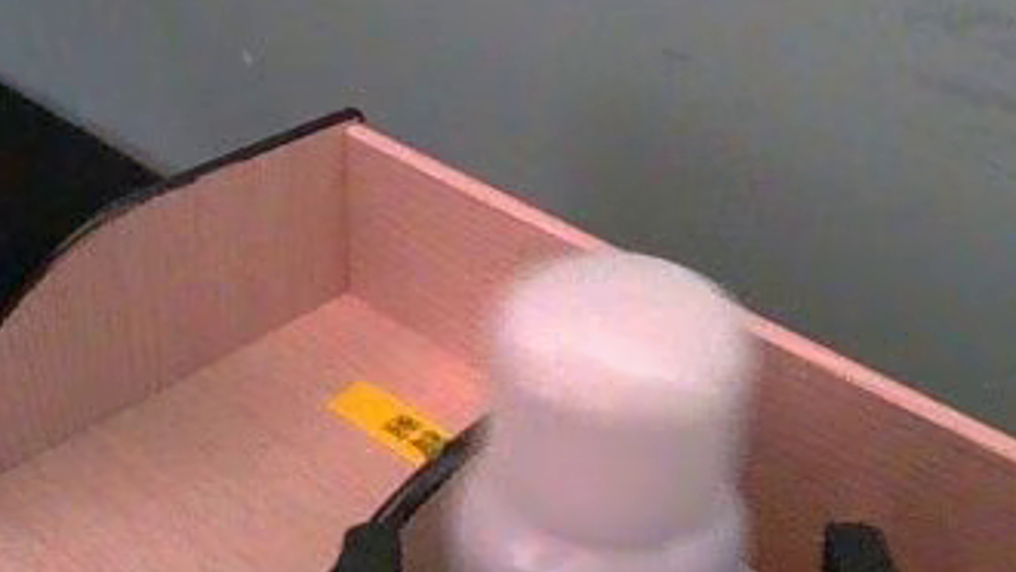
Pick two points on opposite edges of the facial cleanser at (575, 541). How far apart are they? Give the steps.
True size ≈ 4.4 cm
Edge pixels: (446, 539), (747, 544)
Size in the image = sqrt((747 - 446)^2 + (544 - 539)^2) = 301 px
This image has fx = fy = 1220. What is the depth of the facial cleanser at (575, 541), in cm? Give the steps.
Distance from the camera = focal length * true size / size in the image = 1220 * 4.4 / 301 = 17.8 cm
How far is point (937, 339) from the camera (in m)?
0.34
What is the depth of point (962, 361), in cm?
33.7
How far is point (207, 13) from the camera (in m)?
0.51
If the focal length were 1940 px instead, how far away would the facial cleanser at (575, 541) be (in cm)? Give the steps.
Distance from the camera = focal length * true size / size in the image = 1940 * 4.4 / 301 = 28.4 cm
